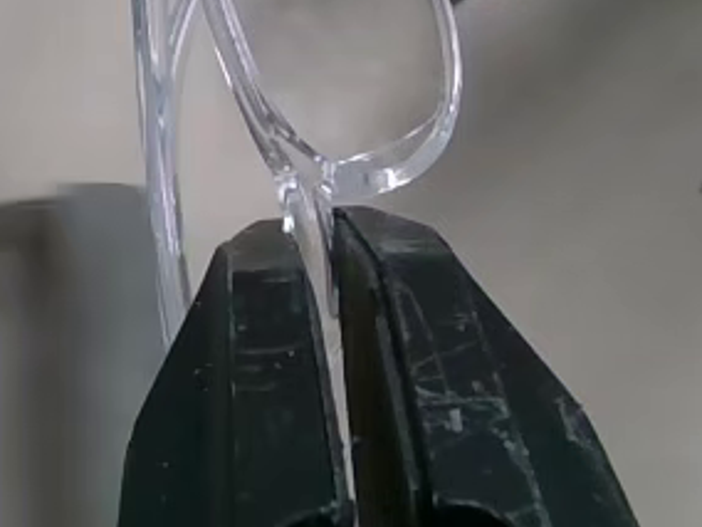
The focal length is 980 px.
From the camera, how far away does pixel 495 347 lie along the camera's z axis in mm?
75

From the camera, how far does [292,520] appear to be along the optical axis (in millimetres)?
64

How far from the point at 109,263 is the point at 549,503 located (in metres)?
0.146

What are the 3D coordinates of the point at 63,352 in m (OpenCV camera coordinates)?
(-0.058, 0.018, 0.193)

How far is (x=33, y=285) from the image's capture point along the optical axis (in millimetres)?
195

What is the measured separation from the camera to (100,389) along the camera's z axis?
0.192 m

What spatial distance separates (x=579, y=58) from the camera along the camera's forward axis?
205 millimetres

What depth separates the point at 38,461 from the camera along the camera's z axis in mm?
188

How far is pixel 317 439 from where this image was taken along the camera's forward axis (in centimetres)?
6.8

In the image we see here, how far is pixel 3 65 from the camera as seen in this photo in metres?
0.206

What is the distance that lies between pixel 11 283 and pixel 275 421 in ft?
0.467

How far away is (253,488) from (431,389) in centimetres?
1.5

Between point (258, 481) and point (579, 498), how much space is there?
0.021m

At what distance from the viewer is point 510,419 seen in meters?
0.070

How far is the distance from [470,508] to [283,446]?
1.3 centimetres

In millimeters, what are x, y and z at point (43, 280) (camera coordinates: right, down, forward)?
(-63, 4, 196)

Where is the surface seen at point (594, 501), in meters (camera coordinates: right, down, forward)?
(0.015, 0.015, 0.067)
